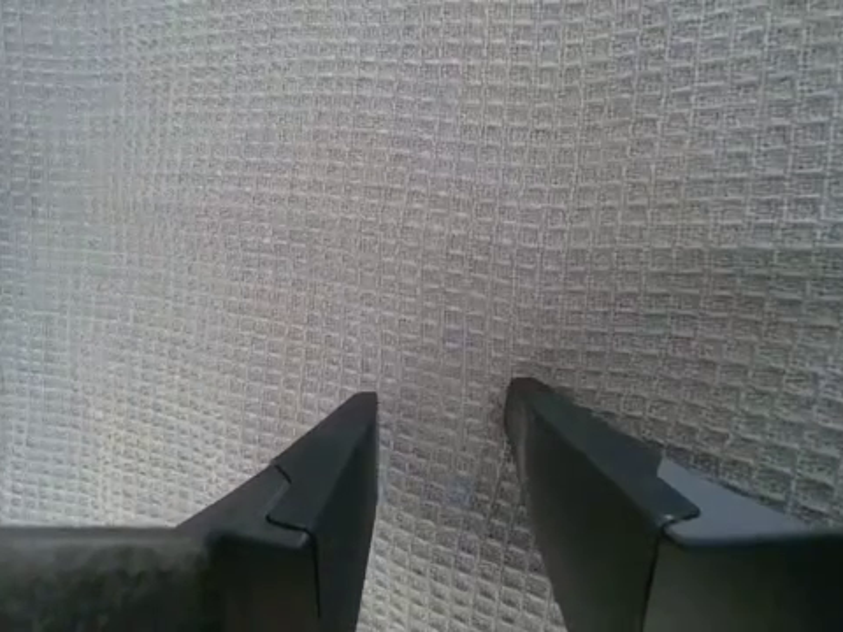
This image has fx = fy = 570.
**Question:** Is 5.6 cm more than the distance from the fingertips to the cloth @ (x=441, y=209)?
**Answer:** Yes.

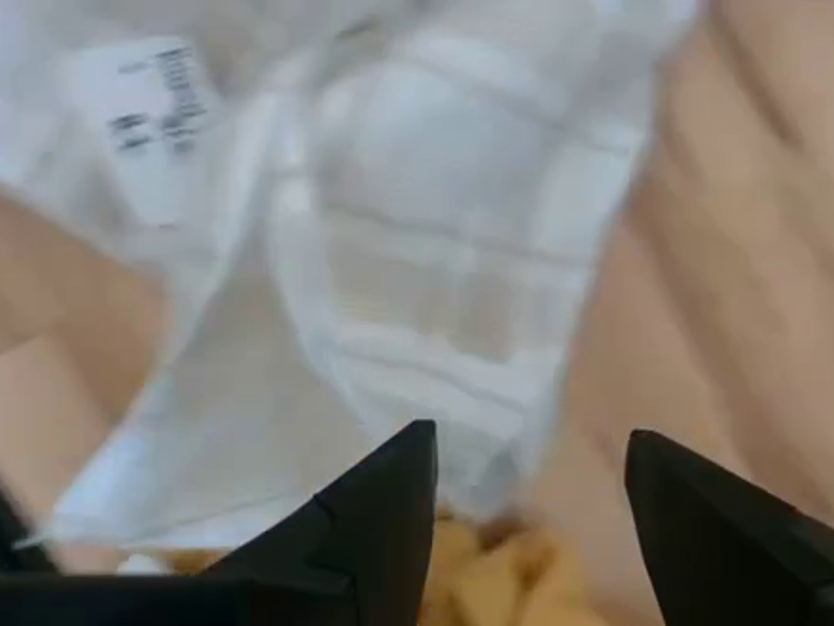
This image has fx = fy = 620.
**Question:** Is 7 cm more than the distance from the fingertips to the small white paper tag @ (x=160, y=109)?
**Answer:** No.

